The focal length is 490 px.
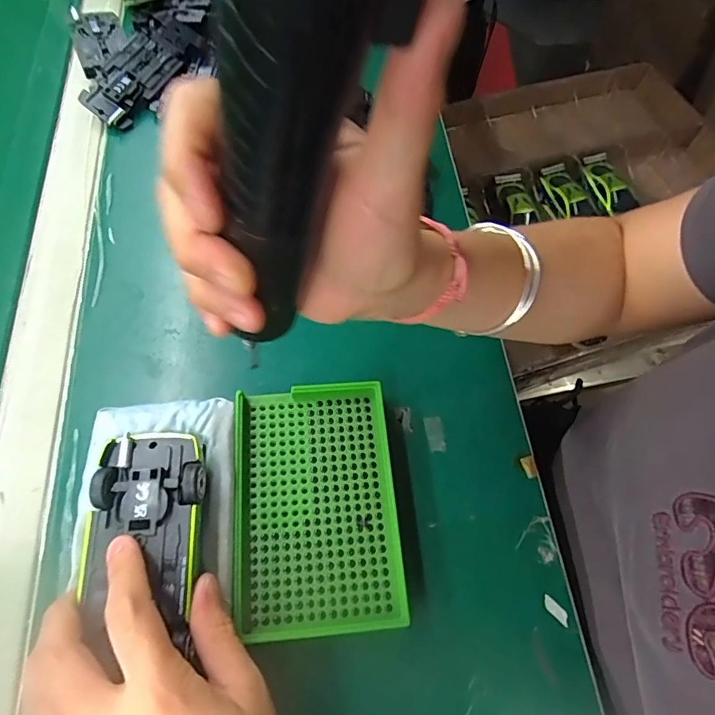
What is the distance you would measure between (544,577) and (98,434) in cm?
27.3

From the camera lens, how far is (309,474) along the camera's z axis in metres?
0.295

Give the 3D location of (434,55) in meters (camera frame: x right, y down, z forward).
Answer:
(0.019, -0.073, 0.119)

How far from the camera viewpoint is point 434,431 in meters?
0.324

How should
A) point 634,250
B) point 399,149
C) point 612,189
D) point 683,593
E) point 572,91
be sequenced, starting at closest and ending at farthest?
point 399,149 < point 683,593 < point 634,250 < point 612,189 < point 572,91

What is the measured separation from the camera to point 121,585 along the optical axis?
0.208 meters

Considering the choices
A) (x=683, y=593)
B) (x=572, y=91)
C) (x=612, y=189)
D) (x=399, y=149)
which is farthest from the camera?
(x=572, y=91)

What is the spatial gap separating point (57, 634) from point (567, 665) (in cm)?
25.6

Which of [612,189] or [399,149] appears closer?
[399,149]

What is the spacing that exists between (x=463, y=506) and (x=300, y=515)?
3.98 inches

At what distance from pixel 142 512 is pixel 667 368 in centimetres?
28.3

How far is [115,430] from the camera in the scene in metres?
0.281

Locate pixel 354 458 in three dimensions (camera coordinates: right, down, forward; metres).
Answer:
(-0.002, 0.062, 0.301)

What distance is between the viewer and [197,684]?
0.654 feet

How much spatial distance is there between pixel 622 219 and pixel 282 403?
0.249m

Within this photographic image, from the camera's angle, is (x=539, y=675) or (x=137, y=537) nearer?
(x=137, y=537)

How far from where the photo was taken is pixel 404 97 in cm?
12.9

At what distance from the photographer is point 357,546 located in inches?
10.95

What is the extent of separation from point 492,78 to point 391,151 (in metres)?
1.081

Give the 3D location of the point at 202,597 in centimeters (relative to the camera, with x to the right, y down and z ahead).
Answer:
(-7.4, 11.4, 23.3)

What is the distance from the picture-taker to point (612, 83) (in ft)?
2.653

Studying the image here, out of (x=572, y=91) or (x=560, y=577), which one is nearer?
(x=560, y=577)

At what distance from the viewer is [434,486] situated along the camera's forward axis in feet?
1.013
